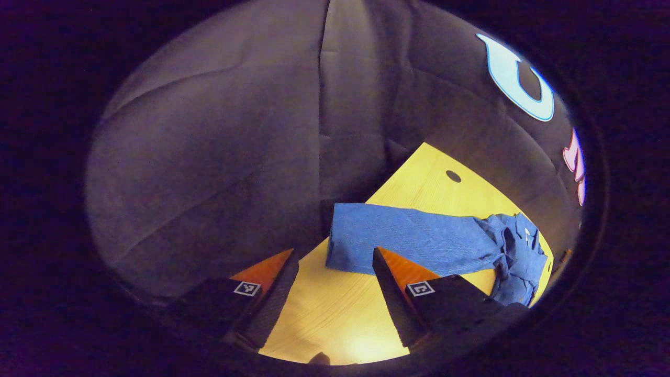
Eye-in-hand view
Camera-to-spot at pixel (322,288) range? (Unit: centimetres) Answer in a sentence. The depth is 17.9 centimeters.
Kindly provide the distance between the spot at pixel (306,82) and the spot at pixel (264,292). (Unit: centimetres) Answer in a sentence. I'd say 50.9 centimeters.
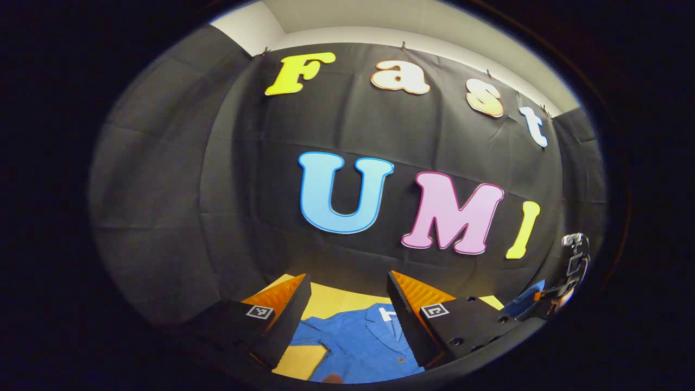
Camera-to-spot at pixel (262,150) range? (Unit: centimetres) Answer in a sentence. The depth is 64.8 centimeters.
Kindly provide the distance between the spot at pixel (348,168) and the spot at pixel (316,71). (Unit: centimetres) Answer in a sentence. I'd say 54.4 centimeters.
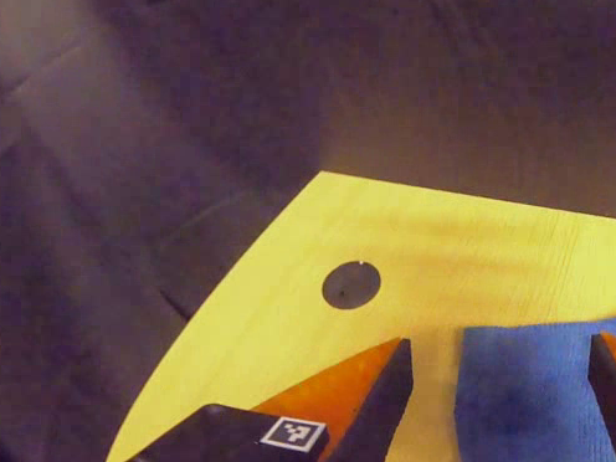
Camera-to-spot at pixel (164,194) range? (Unit: centimetres) Answer in a sentence. The depth is 58.0 centimeters.
Kindly provide the distance between the spot at pixel (275,432) and the spot at pixel (168,227). (Unit: centimetres) Answer in a sentence. I'd say 56.1 centimeters.
